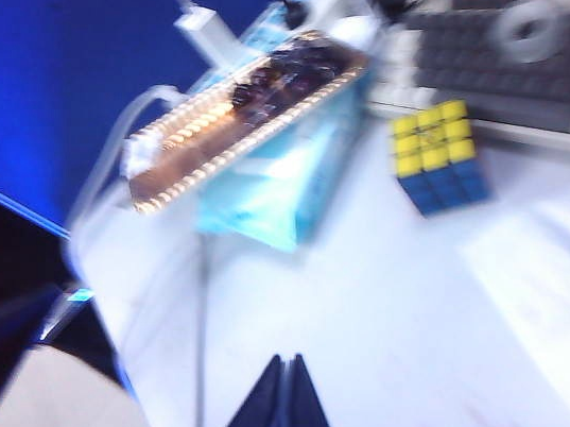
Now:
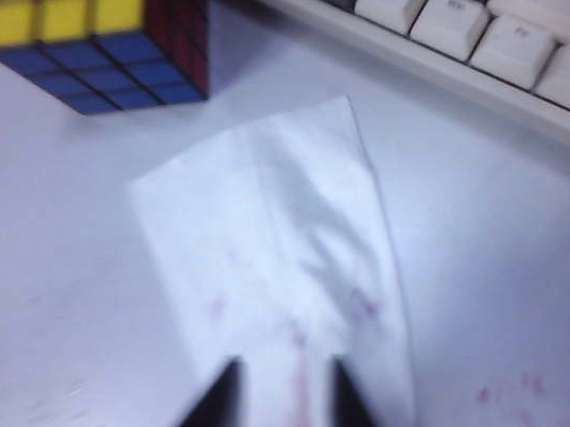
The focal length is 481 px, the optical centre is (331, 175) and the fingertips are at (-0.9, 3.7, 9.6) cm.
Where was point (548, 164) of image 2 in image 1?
out of view
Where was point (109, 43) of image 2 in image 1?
[457, 166]
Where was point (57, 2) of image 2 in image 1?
[427, 152]
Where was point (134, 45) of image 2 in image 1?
[468, 166]
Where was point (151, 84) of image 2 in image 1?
[468, 190]
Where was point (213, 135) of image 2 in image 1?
[508, 218]
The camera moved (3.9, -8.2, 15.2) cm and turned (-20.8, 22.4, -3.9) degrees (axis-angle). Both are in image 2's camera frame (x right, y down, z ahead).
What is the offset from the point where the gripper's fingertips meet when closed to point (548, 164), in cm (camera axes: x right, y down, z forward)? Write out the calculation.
In image 1: out of view, so can't triangulate
Depth ≈ 19.2 cm
Right of the camera = (x − centre x) × depth ÷ focal length = (548 − 331) × 19.2 ÷ 481 = 8.7 cm
Down from the camera = (y − centre y) × depth ÷ focal length = (164 − 175) × 19.2 ÷ 481 = -0.4 cm
From the fingertips = (right, down, depth) − fingertips = (8.7, -0.4, 19.2) − (-0.9, 3.7, 9.6) = (9.6, -4.1, 9.6) cm
Between the fingers? no
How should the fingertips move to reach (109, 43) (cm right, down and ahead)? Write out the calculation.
In image 1: (457, 166)
Lens distortion: small
Corrected for the turn = (457, 166) rotated by (20.8, -22.4, 3.9) degrees = (273, -15)
Shift in x = 273 − 109 = 164 px
Pixels from centre = 273 − 331 = -58 px
Depth = (focal length × move right − pixels from centre × move ahead) ÷ shift = (481 × 3.9 − (-58) × 15.2) ÷ 164 = (1875.9 − (-881.6)) ÷ 164 = 2757.5 ÷ 164 = 16.8 cm
Right of the camera = (x − centre x) × depth ÷ focal length = (109 − 331) × 16.8 ÷ 481 = -7.8 cm
Down from the camera = (y − centre y) × depth ÷ focal length = (43 − 175) × 16.8 ÷ 481 = -4.6 cm
From the fingertips = (right, down, depth) − fingertips = (-7.8, -4.6, 16.8) − (-0.9, 3.7, 9.6) = (-6.9, -8.3, 7.2) cm
Between the fingers? no
